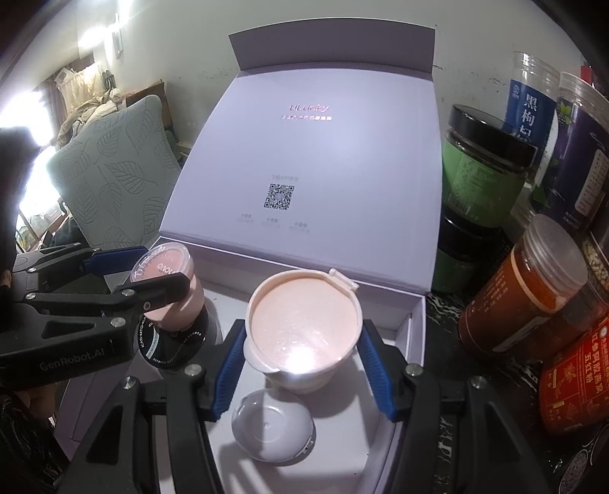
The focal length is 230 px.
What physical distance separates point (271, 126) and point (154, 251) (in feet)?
0.471

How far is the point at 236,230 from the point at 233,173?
5.1 centimetres

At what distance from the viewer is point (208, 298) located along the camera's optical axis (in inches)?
8.10

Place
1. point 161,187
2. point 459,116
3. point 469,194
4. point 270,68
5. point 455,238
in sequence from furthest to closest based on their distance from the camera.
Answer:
point 161,187 → point 270,68 → point 455,238 → point 469,194 → point 459,116

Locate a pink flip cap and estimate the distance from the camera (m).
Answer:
(303, 323), 0.115 m

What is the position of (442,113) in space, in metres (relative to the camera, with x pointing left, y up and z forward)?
(-0.169, 0.181, 0.203)

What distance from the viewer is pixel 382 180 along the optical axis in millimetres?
146

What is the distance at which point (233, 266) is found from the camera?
179 mm

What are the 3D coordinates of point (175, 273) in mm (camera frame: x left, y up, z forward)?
(82, -7, 134)

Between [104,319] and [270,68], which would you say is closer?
[104,319]

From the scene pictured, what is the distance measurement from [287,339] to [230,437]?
101 millimetres

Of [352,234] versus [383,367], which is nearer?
[383,367]

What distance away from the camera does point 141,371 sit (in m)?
0.158

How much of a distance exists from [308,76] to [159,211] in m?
0.652

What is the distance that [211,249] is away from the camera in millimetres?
171

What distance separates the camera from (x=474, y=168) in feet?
0.368

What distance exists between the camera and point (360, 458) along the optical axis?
0.115 m

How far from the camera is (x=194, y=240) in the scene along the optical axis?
0.577 ft

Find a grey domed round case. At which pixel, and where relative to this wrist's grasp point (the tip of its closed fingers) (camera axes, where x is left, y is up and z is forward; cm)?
(272, 429), offset (1.8, -5.6, -2.4)
